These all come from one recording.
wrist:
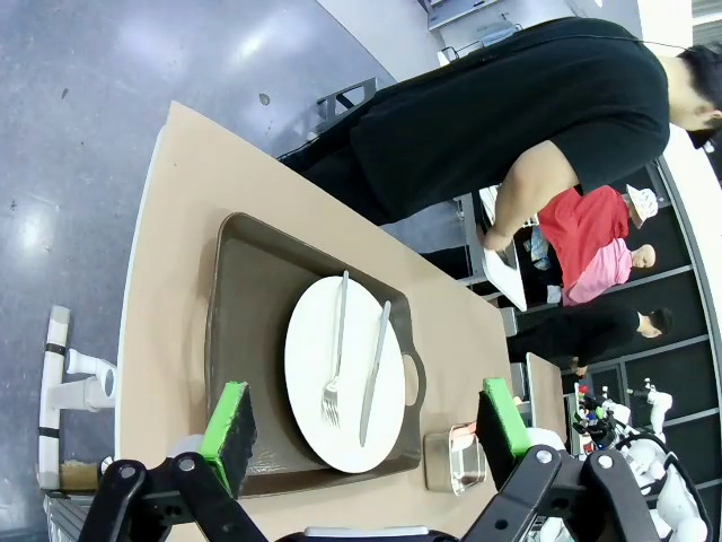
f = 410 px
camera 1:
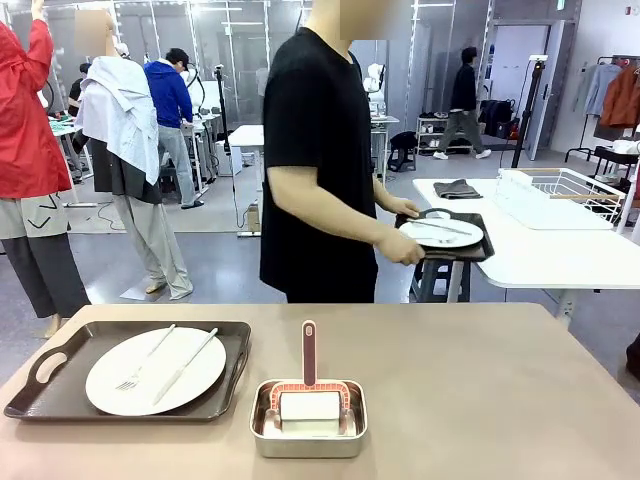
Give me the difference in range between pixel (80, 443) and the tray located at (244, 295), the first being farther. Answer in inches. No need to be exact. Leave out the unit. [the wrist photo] 18
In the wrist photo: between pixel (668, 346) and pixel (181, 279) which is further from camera pixel (668, 346)
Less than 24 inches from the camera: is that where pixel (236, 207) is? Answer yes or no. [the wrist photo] Yes.
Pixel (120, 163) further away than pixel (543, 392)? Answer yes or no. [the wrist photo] No.
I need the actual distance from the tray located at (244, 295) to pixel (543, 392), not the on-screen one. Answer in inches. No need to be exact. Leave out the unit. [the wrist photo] 85
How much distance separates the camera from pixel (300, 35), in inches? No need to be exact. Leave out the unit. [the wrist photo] 93
